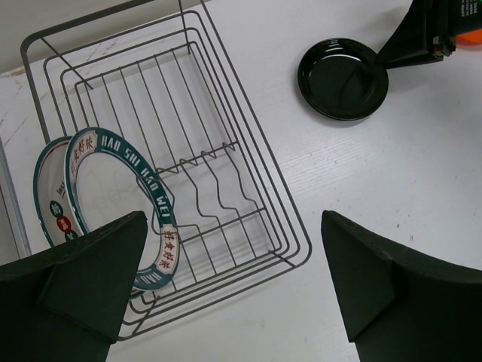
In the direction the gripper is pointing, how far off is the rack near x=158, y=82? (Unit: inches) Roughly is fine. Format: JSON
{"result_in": 14}
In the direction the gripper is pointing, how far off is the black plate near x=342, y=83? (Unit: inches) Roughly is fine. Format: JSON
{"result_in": 14}
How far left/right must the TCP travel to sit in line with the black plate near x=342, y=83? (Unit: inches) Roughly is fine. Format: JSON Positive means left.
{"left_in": -7}
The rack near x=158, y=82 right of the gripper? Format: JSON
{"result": false}
